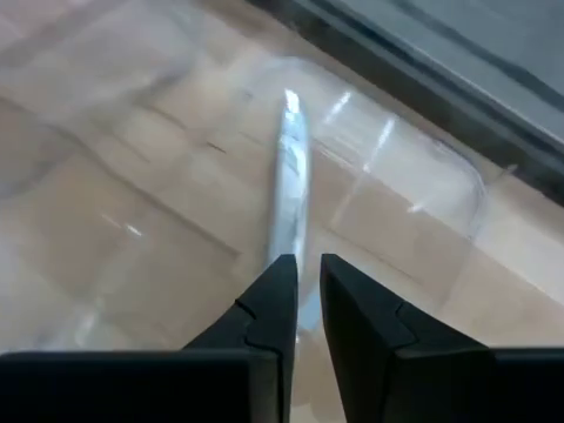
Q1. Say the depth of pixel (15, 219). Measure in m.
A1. 0.175m.

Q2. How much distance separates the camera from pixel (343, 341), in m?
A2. 0.086m.

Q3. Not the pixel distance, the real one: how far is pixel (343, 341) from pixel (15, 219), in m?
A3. 0.166m.

